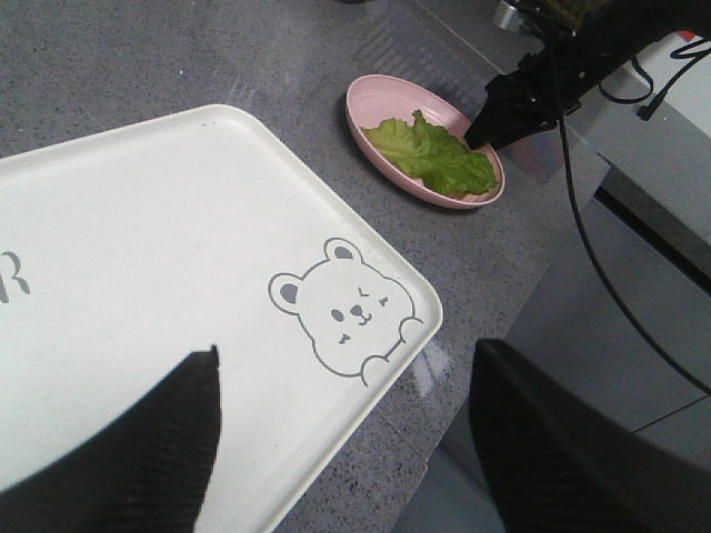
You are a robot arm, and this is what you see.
Query: Relative to the bear drawing, tell me if the tray at x=167, y=238 is right or left in the image.
Result: left
Query: Is it true that advancing the gripper 60 cm would make its fingertips overshoot the bear drawing? Return a boolean.
Result: true
